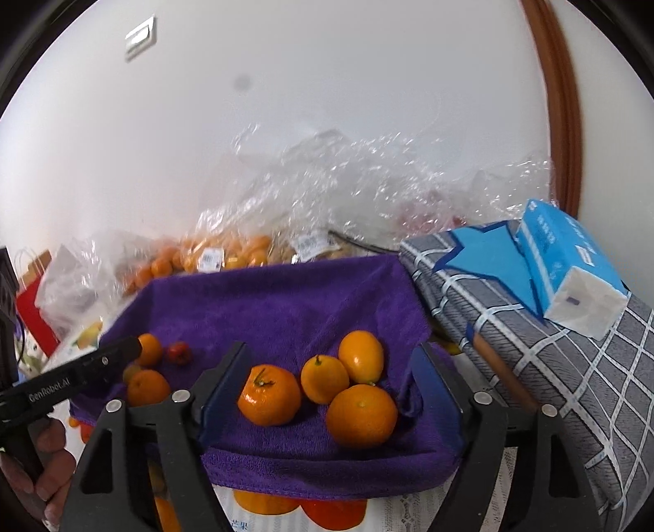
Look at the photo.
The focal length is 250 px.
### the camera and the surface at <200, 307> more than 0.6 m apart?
nope

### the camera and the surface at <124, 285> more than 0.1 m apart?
yep

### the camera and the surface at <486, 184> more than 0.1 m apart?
yep

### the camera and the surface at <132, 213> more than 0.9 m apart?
nope

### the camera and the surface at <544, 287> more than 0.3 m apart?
nope

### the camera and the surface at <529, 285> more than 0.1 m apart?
yep

